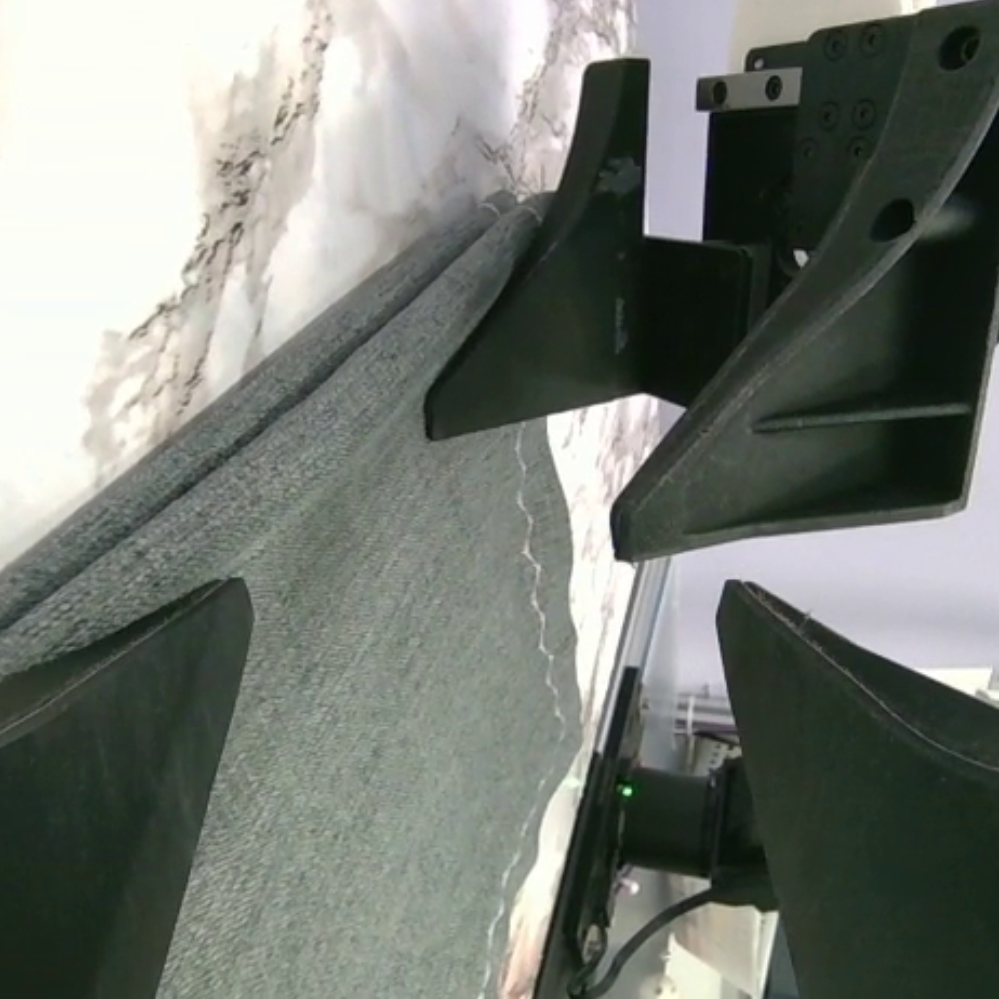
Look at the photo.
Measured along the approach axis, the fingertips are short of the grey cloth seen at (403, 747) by 1.5 cm.
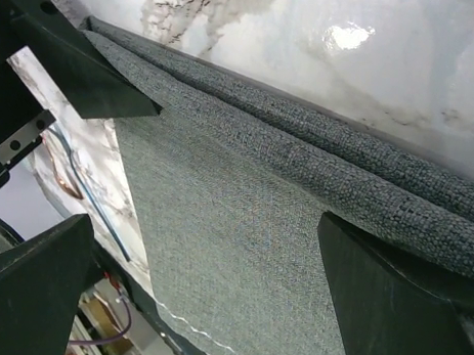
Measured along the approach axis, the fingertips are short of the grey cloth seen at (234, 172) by 3.8 cm.
